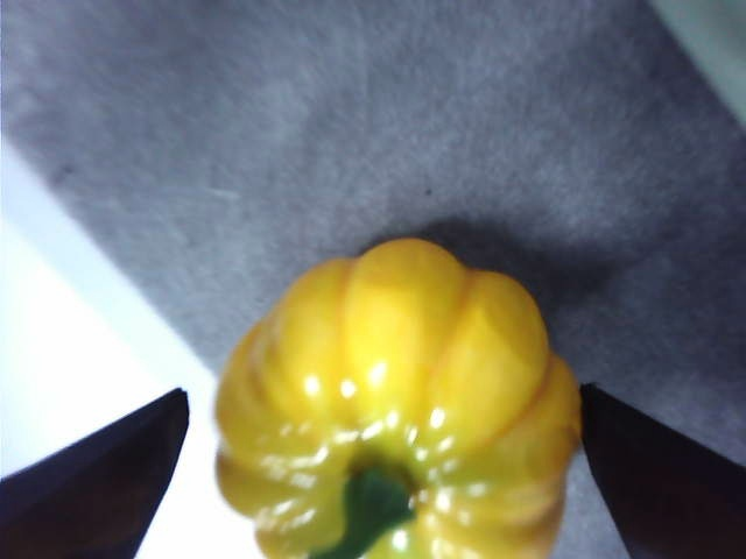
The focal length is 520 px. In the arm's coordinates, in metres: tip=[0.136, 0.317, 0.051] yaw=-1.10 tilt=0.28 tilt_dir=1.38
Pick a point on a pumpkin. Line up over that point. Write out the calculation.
Pumpkin: at (391, 386)
Spot straight below the gripper: (386, 404)
Offset right in the picture ≈ 0.005 m
Offset up in the picture ≈ 0.015 m
Picture right, in the arm's axes = (cos(yaw), sin(yaw)) = (cos(-1.10), sin(-1.10)) = (0.454, -0.891)
Picture up, in the arm's axes = (-sin(yaw), cos(yaw)) = (0.891, 0.454)
Move = offset right × picture right + offset up × picture up = 0.005 × (0.454, -0.891) + 0.015 × (0.891, 0.454) = (0.016, 0.002) m
Target = tip + move = (0.136, 0.317) + (0.016, 0.002) = (0.152, 0.319) m
Distance to move = √(0.016² + 0.002²) = 0.016 m
Lined up before the move (within 0.02 m)? 0.016 < 0.02, so yes
